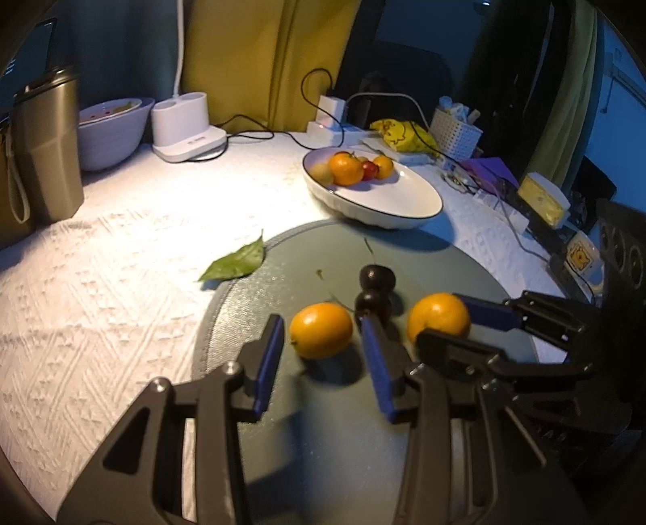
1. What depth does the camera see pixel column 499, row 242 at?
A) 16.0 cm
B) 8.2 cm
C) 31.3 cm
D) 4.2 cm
C
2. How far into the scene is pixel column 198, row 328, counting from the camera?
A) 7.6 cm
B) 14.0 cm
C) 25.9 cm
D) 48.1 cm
B
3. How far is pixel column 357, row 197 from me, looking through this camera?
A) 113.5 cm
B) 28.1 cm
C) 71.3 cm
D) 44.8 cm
B
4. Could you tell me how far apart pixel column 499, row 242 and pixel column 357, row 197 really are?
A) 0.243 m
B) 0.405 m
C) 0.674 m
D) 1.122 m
A
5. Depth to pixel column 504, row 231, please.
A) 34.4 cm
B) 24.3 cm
A
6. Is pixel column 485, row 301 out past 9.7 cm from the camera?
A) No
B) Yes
B
